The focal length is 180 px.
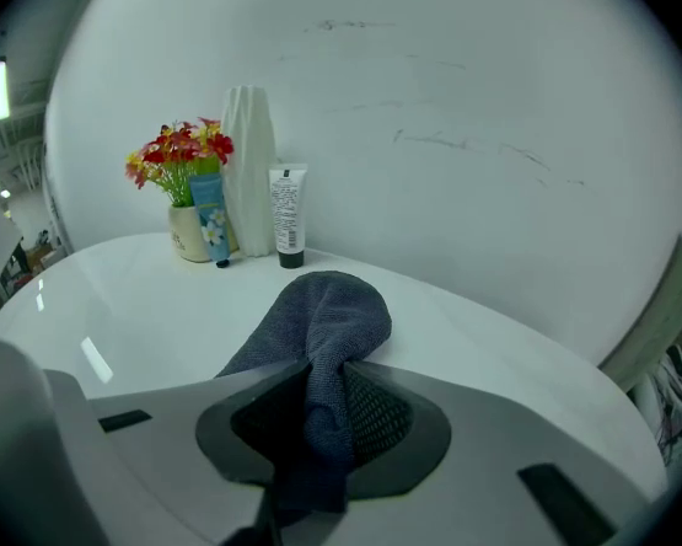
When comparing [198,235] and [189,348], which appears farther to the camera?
[198,235]

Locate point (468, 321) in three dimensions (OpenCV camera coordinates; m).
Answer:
(0.132, 0.050, 0.170)

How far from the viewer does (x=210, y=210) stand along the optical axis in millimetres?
178

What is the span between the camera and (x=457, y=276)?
25.7cm

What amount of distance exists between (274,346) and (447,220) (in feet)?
0.807

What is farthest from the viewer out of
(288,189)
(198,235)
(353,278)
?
(198,235)

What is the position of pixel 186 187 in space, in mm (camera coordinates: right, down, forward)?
(-196, -110, 180)

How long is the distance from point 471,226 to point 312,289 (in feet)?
0.739

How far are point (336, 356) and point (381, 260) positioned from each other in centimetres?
19.3

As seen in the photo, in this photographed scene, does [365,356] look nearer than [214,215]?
Yes

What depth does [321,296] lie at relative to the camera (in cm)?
13.5

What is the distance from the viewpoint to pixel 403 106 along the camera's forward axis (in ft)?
0.557

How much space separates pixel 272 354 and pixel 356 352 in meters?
0.056

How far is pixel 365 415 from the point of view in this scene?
0.079 meters

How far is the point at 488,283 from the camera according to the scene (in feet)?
0.822

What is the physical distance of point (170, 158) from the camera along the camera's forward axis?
5.81 inches

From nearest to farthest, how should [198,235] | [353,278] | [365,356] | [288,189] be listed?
[365,356] → [353,278] → [288,189] → [198,235]

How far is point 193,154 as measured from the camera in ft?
0.522

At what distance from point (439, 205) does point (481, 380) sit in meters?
0.199

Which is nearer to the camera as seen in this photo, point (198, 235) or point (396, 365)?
point (396, 365)

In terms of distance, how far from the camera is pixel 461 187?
7.92 inches

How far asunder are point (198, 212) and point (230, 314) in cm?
12.6

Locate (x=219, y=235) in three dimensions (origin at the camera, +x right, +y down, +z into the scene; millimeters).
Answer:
(-145, -45, 194)
